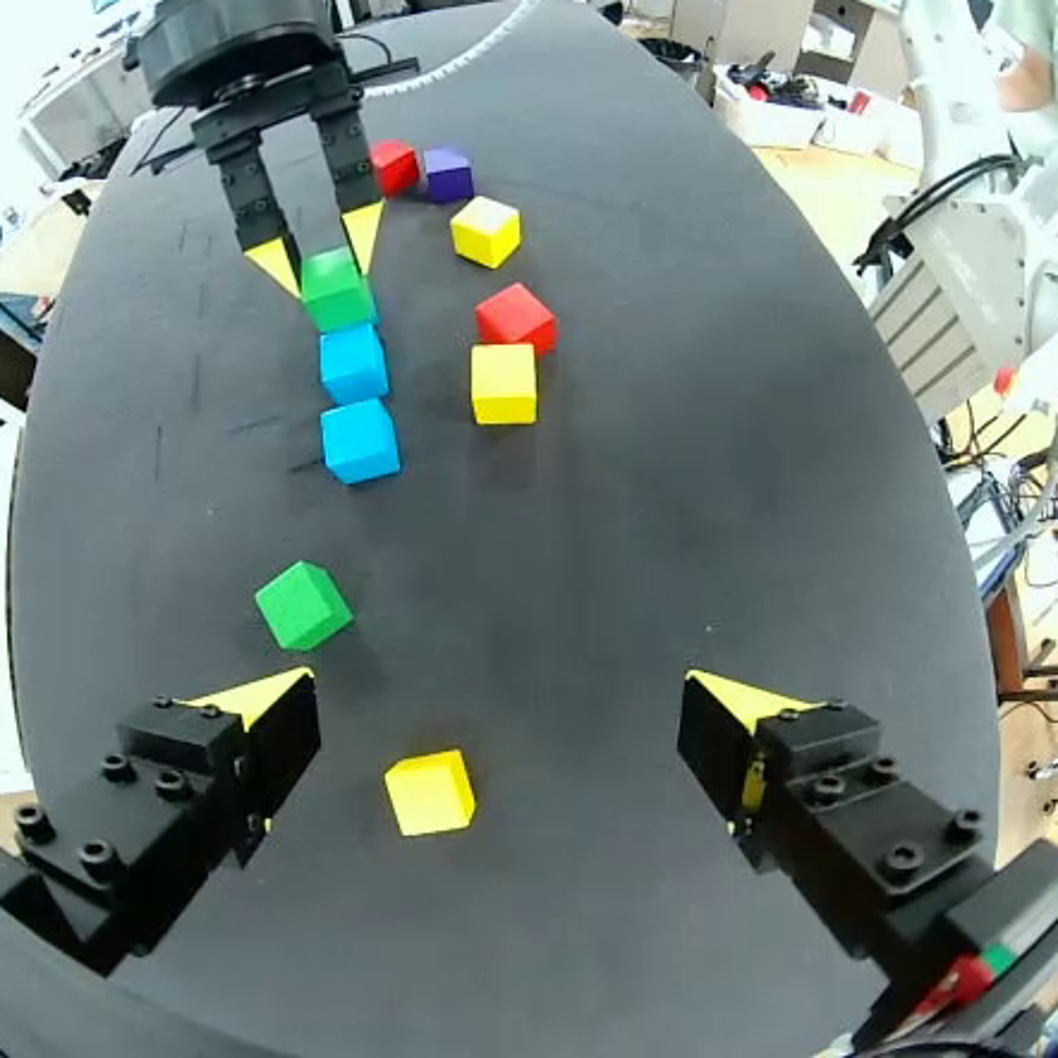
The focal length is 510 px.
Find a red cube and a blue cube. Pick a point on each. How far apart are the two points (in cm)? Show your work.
Red cube: at (513, 317), depth ≈ 24.7 cm
Blue cube: at (360, 429), depth ≈ 23.5 cm
Offset in the image plane ≈ 9.5 cm
Depth offset = 24.7 - 23.5 = 1.2 cm
Total distance = √(offset in the image plane² + depth offset²) = √(9.5² + 1.2²) = 9.6 cm
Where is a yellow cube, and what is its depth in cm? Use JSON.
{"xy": [487, 230], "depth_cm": 26.6}
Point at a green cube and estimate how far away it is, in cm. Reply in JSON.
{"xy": [338, 298], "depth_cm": 22.8}
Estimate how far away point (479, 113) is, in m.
0.355
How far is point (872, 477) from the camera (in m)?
0.239
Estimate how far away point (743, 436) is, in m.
0.251
